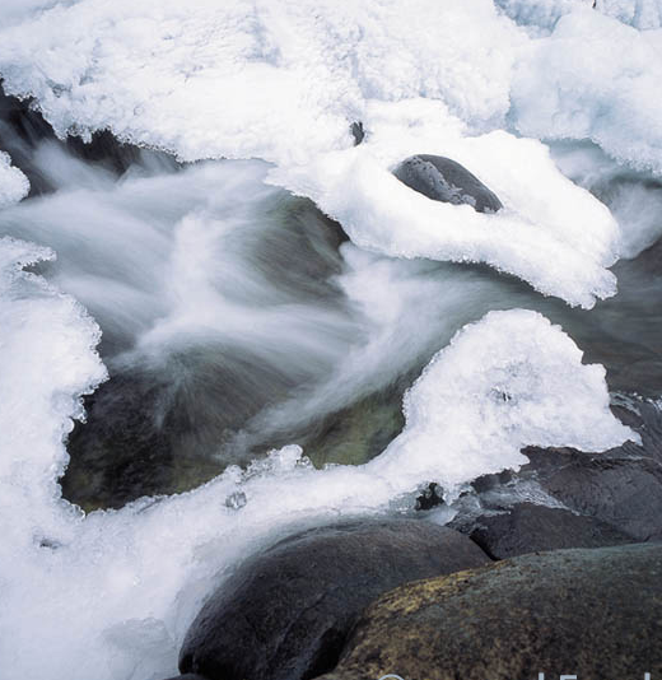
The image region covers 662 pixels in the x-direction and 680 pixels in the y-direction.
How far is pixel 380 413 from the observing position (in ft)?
14.0

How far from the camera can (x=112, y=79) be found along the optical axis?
669 centimetres

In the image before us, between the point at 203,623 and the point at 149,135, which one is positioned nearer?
the point at 203,623

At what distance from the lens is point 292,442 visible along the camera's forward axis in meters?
3.98

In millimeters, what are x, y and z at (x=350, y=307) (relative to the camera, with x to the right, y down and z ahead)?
(189, -310, 5494)

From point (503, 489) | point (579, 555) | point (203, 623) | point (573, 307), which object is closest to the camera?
point (579, 555)

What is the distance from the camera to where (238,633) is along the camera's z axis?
7.37ft

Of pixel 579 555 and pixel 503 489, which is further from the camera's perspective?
pixel 503 489

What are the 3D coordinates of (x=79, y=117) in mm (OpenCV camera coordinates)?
(-2842, -2511, 6499)

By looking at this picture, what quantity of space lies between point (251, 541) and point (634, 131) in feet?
27.2

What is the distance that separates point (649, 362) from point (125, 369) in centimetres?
429

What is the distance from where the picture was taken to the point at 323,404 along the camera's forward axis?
173 inches

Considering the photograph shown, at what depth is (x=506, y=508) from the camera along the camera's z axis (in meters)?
3.24

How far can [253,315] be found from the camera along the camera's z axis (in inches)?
204

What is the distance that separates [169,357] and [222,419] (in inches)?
28.3

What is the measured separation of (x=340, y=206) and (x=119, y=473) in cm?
385

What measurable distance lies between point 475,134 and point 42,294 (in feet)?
21.6

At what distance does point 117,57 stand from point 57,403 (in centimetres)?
505

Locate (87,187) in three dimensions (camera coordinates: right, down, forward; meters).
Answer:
(-2.69, -1.68, 6.34)

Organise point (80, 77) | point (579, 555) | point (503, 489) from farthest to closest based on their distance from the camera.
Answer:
point (80, 77), point (503, 489), point (579, 555)

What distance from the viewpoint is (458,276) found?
19.1 feet

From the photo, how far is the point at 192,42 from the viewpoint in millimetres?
7417

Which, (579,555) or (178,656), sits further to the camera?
(178,656)
